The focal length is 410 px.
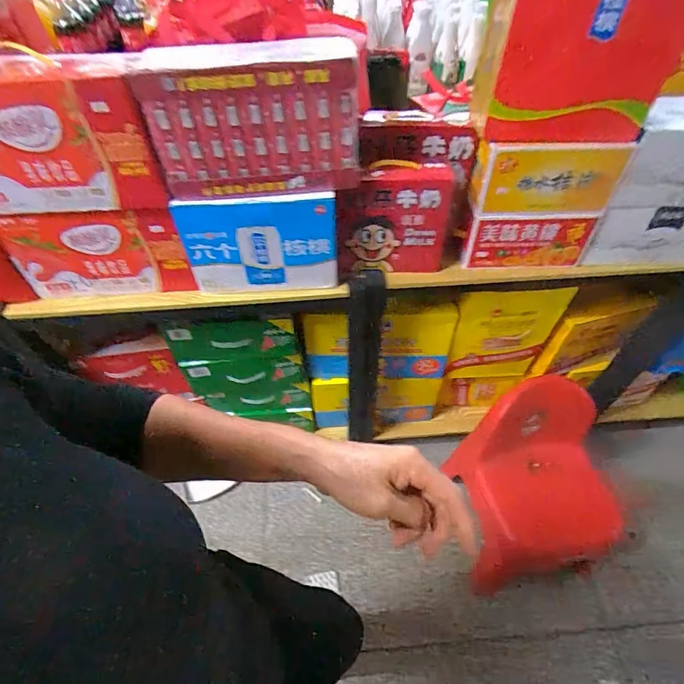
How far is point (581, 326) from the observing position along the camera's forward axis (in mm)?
1113

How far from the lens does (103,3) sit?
5.172 feet

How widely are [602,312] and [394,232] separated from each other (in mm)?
639

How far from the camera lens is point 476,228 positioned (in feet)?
2.76

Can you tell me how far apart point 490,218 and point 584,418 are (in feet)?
2.10

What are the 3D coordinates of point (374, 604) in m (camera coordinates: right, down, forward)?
(0.096, 0.785, 1.232)

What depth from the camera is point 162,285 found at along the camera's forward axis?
2.862 feet

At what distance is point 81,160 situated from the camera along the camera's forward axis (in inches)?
26.42

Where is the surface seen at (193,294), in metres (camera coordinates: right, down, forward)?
(-0.322, -0.103, 0.896)

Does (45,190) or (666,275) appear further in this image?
(666,275)

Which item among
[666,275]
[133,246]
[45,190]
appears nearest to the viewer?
[45,190]

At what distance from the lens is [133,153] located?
0.67m

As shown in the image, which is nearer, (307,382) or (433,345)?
(433,345)

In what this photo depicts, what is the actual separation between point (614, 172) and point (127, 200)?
87.5 centimetres

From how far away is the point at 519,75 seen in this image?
0.75 m

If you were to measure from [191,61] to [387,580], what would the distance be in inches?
54.39

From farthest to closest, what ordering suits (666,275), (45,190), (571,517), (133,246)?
(571,517), (666,275), (133,246), (45,190)

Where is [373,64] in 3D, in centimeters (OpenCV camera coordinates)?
(7.1, -61.9, 92.0)

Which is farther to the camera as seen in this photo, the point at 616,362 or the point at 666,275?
the point at 616,362

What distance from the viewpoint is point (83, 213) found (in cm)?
74.7

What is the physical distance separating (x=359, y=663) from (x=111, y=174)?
1.33 meters

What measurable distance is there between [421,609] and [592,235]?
1.11 m

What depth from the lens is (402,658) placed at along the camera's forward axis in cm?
115.3
